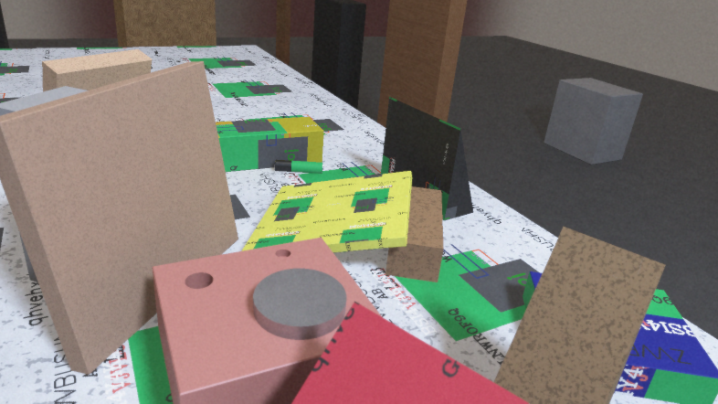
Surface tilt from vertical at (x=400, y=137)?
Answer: Approx. 0°.
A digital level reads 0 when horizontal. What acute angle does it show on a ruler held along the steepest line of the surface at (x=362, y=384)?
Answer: Approx. 41°.
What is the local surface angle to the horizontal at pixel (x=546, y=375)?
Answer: Approx. 56°.
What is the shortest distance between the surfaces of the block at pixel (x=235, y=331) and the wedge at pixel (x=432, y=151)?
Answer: Approx. 0.14 m.
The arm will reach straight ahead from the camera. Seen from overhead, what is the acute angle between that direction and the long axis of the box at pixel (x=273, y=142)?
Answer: Approx. 63°.
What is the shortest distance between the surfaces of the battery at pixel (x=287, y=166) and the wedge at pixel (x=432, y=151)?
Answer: Approx. 0.05 m.
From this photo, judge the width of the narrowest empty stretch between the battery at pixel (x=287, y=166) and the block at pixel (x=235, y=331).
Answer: Approx. 0.18 m.
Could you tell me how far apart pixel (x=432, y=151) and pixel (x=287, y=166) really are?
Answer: Approx. 0.14 m.
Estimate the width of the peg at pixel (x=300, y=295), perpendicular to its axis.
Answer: Approx. 0.04 m.
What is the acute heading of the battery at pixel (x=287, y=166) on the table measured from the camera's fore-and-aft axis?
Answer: Approx. 85°.
